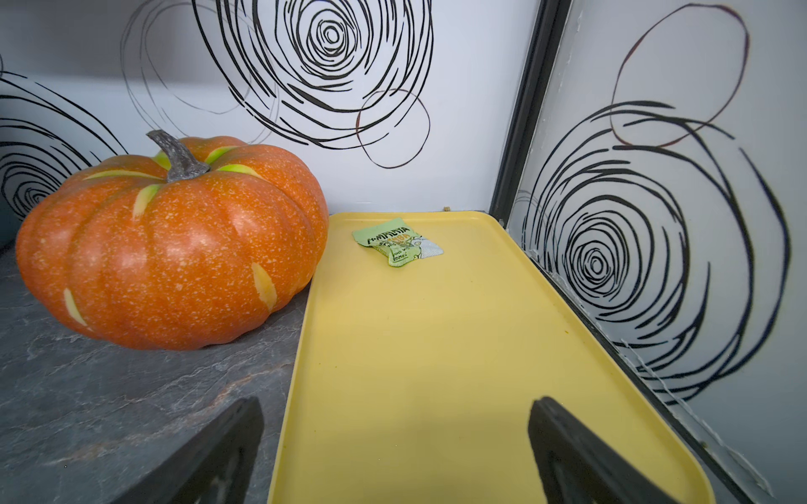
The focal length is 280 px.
If the speckled orange pumpkin near (174, 261) were picked up and set down at the smooth yellow tray near (437, 348), it would have traveled across the image to the right.
The vertical direction in the picture that takes the speckled orange pumpkin near (174, 261) to the smooth yellow tray near (437, 348) is down.
